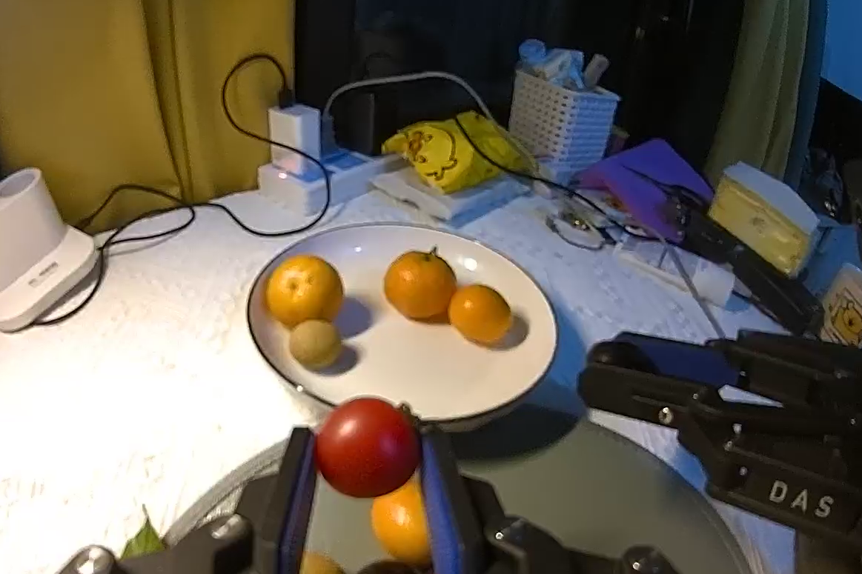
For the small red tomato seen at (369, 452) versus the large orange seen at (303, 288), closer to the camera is the small red tomato.
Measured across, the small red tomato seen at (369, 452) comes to 2.7 cm.
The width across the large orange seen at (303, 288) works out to 4.3 cm.
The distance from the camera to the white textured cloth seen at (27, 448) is 19.0 cm.
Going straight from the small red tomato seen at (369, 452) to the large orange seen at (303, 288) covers 14.7 cm.
